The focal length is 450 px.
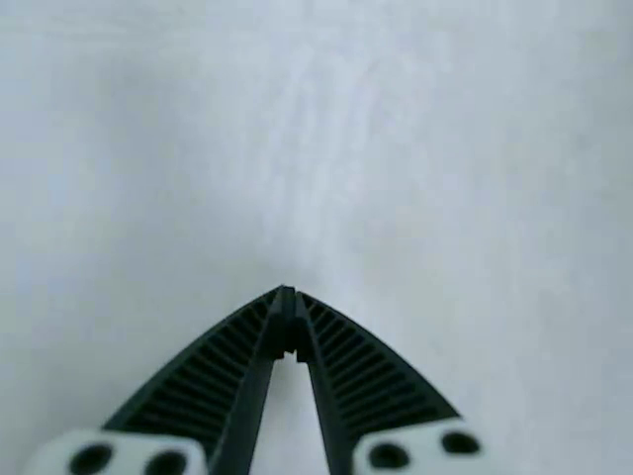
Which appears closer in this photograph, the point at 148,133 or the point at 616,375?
the point at 616,375

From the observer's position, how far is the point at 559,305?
13.1 centimetres

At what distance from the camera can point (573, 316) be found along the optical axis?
13.0cm

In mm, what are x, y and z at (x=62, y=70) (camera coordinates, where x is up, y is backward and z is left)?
(65, -176, 100)

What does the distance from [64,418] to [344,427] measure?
0.13m

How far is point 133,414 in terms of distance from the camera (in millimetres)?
83

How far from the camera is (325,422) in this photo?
90mm

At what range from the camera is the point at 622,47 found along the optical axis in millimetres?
135

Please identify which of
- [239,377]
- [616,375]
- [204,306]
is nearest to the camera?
[239,377]

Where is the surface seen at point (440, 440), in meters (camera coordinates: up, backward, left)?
(-0.034, -0.075, -0.021)

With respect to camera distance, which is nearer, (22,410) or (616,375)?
(616,375)

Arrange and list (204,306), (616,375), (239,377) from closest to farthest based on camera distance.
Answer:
(239,377)
(616,375)
(204,306)

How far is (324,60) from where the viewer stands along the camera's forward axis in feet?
0.51

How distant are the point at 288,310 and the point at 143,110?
98 mm

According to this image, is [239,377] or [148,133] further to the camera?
[148,133]

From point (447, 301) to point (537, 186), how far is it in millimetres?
44

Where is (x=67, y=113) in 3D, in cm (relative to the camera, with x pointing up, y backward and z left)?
(4.8, -17.3, 9.6)

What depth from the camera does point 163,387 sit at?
9.0 centimetres

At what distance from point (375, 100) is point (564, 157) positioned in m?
0.06

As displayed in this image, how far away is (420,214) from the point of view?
14.2cm

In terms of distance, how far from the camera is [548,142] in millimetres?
137

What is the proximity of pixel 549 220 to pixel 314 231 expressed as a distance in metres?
0.07

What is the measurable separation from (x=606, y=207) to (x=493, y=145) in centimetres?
3.7
